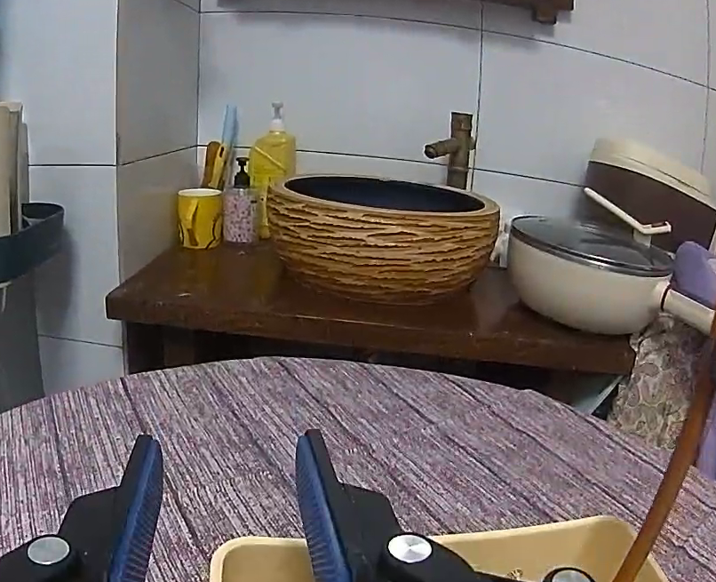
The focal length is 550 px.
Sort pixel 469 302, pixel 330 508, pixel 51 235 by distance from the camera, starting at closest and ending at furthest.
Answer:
pixel 330 508 → pixel 51 235 → pixel 469 302

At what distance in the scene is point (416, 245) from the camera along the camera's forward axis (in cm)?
73.4

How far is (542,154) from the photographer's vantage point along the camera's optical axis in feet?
3.643

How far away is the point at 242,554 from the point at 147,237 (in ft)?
2.678

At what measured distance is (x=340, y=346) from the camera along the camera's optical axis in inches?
28.88

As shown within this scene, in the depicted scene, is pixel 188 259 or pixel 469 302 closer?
pixel 469 302

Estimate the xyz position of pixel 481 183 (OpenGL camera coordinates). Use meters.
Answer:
(0.270, 0.225, -1.131)

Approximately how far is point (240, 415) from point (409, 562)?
0.418 meters

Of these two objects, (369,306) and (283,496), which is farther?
(369,306)

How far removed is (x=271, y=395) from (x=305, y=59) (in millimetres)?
789

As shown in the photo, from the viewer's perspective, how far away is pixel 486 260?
84.1 cm

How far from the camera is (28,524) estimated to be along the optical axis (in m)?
0.288

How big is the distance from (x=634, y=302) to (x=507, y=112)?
0.539 metres

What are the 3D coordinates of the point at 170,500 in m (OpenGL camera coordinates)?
(-0.128, -0.150, -0.351)

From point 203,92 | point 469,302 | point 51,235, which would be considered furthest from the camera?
point 203,92

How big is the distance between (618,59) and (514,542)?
1.193m

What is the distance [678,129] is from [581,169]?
0.960 feet

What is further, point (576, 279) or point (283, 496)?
point (576, 279)

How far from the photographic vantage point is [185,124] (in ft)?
3.298

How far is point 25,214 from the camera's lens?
0.671 meters

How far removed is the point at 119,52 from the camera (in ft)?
2.242

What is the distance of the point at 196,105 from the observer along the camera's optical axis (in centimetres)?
106.1

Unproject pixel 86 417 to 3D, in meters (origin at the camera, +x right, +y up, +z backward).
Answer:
(-0.234, -0.112, -0.425)
